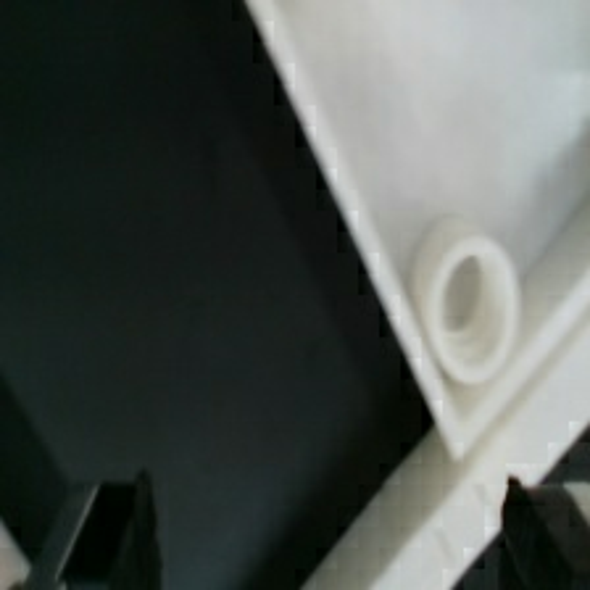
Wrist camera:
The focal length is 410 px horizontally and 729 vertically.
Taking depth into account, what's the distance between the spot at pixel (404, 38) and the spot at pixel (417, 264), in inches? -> 2.1 inches
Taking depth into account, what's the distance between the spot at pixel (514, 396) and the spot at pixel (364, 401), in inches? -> 2.4 inches
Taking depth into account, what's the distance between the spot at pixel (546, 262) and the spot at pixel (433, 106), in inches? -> 2.4 inches
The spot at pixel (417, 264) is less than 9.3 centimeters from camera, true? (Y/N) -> N
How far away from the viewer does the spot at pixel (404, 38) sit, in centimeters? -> 16.9 centimeters
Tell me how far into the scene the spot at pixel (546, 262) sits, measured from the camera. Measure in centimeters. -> 17.6 centimeters
